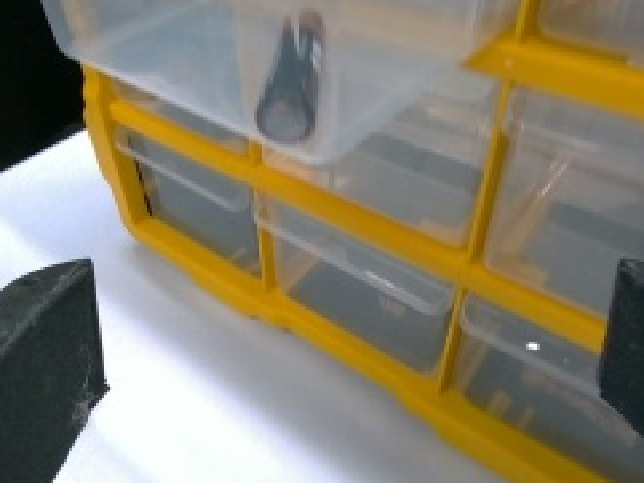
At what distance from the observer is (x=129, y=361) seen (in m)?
0.355

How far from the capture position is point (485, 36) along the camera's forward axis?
17.1 centimetres

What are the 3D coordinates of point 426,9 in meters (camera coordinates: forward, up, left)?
(0.140, 0.056, -0.025)

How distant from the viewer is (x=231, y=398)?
336 mm

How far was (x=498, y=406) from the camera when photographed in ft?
0.958

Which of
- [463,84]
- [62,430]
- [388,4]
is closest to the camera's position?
[62,430]

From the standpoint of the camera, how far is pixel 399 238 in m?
0.260

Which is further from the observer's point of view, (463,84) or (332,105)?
(463,84)

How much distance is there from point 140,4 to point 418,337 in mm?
214

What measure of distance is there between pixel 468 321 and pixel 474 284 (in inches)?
0.72

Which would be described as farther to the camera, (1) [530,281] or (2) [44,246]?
(2) [44,246]

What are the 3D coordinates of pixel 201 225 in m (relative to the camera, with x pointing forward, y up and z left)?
(0.382, 0.011, 0.080)

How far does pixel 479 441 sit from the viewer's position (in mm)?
292

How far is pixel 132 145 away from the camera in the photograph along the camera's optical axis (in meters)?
0.360

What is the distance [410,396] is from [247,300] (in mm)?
118

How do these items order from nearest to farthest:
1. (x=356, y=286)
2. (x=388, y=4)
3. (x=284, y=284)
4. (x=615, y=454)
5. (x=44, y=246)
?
(x=388, y=4) < (x=615, y=454) < (x=356, y=286) < (x=284, y=284) < (x=44, y=246)

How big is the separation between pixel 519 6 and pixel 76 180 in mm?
422

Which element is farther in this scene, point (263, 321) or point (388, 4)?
point (263, 321)

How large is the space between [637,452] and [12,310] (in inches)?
10.28

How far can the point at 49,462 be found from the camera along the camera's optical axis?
0.078 metres

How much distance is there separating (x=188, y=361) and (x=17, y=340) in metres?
0.296

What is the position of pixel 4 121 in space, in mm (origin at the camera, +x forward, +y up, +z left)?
(1361, 289, 764)

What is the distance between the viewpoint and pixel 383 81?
0.139 m
